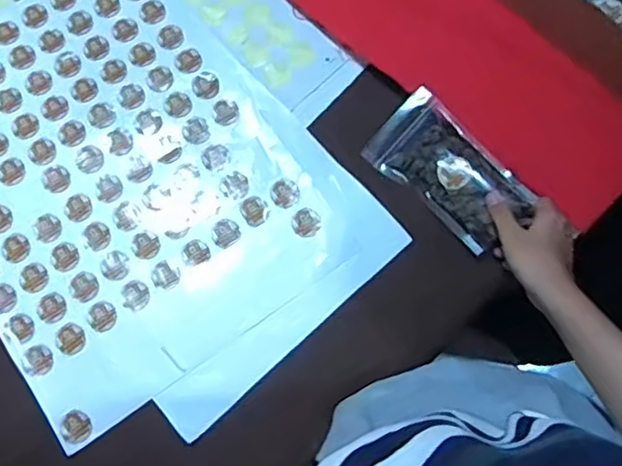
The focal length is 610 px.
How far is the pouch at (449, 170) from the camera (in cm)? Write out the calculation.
Edge pixels: (403, 103), (529, 224)
True size: about 18.3 cm
Apparent size = sqrt((529 - 403)^2 + (224 - 103)^2) = 175 px
Distance from the camera = focal length * true size / apparent size = 610 * 18.3 / 175 = 63.8 cm
